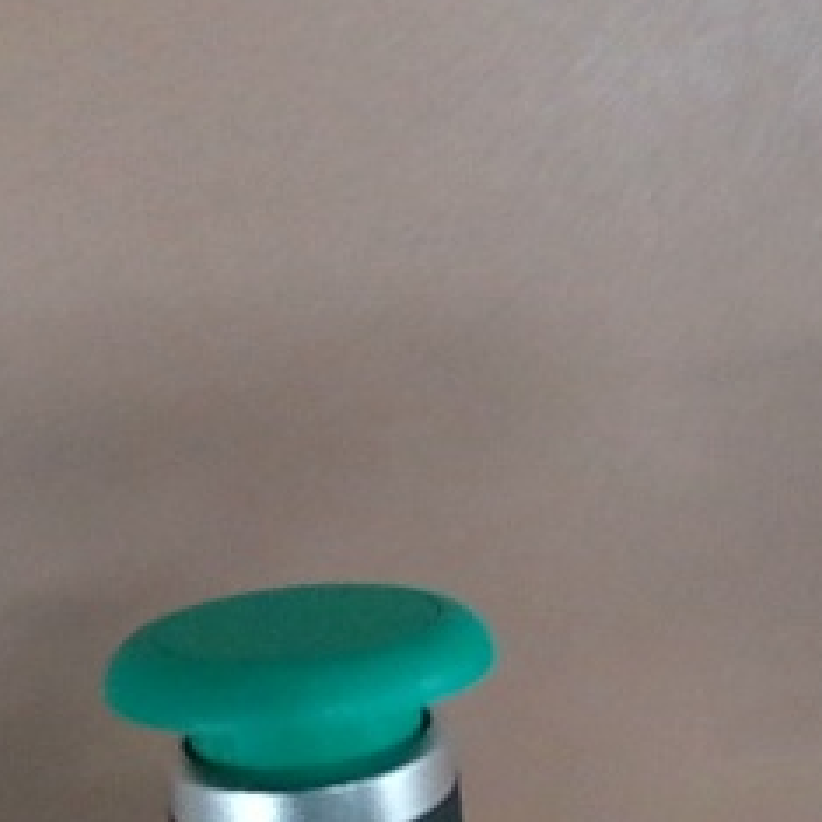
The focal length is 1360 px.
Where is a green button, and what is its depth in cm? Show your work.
Position in the image: (299, 687)
Edge pixels: (116, 713), (490, 659)
Size in pixels = sqrt((490 - 116)**2 + (713 - 659)**2) = 378 px
True size ~ 3.6 cm
Depth = focal length * true size / size in pixels = 1360 * 3.6 / 378 = 13.0 cm
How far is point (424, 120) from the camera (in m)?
0.254
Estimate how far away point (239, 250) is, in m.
0.258
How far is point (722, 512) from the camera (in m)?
0.270
